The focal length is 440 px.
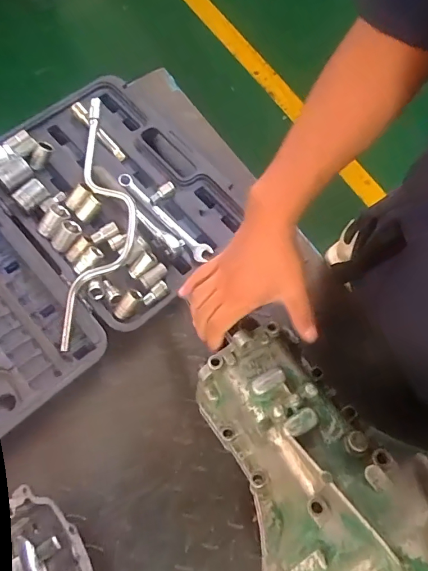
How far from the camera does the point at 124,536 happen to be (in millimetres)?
545

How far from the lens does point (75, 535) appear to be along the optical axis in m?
0.528

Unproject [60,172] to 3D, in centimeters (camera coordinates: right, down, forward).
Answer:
(-25.6, -18.7, 73.4)

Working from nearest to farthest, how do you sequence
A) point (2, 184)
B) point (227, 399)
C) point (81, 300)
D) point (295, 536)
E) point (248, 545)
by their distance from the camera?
point (295, 536), point (227, 399), point (248, 545), point (81, 300), point (2, 184)

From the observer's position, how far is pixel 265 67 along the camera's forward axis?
177.1 centimetres

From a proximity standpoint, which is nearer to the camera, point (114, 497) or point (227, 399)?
point (227, 399)

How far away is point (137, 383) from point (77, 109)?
0.474 meters

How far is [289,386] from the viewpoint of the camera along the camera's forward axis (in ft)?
1.399

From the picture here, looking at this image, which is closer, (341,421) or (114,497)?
(341,421)

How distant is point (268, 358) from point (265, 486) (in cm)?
12.5

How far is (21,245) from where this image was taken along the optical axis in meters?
0.659

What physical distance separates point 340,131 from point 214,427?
32.6 cm

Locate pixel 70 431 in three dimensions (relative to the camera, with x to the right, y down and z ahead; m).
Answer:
(-0.192, 0.195, 0.591)

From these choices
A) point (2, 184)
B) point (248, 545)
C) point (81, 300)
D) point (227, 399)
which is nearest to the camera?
point (227, 399)

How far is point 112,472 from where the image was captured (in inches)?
22.58

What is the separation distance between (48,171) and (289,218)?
1.586ft

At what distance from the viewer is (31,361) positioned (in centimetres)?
59.9

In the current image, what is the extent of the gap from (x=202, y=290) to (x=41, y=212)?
1.137 ft

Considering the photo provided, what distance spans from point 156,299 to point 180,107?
38.1cm

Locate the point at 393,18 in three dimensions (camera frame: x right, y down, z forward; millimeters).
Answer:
(138, -206, 340)

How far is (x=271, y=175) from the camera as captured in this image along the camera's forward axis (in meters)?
0.412

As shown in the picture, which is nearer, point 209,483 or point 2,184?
point 209,483

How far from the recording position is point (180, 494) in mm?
563
